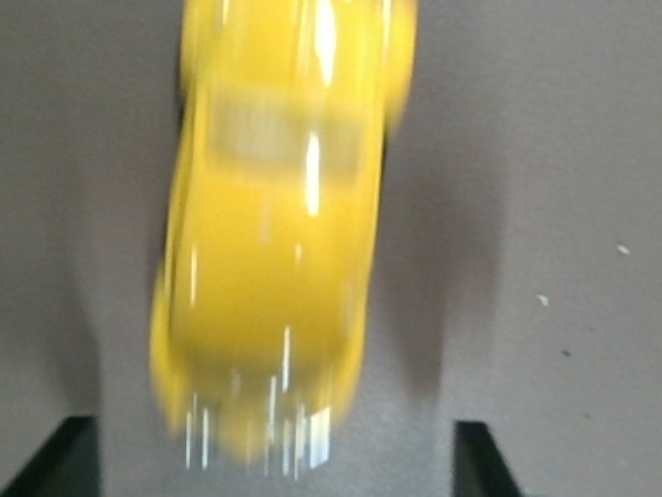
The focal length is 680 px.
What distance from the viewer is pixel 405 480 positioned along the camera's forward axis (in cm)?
17.5

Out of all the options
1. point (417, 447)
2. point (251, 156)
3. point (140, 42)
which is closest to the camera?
point (251, 156)

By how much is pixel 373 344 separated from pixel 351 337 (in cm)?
3.5

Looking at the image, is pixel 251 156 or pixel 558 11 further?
pixel 558 11

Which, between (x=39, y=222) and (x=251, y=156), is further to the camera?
(x=39, y=222)

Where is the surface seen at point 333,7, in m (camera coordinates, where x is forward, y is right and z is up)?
(0.115, 0.000, 0.042)

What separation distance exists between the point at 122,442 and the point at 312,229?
0.271ft

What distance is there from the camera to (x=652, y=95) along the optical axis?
15.8 cm

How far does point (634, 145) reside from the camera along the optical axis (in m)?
0.16

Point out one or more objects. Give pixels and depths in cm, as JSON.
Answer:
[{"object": "yellow beetle car", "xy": [281, 222], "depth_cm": 11.9}]

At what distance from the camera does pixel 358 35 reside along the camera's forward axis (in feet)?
0.39

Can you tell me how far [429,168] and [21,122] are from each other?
0.09m

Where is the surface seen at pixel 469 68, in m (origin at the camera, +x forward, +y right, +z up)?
(0.152, 0.032, 0.041)

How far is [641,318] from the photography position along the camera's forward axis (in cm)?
17.1

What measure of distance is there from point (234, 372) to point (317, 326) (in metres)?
0.02

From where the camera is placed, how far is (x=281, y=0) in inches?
4.46

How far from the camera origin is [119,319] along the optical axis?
159mm

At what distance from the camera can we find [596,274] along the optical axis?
16.7 cm
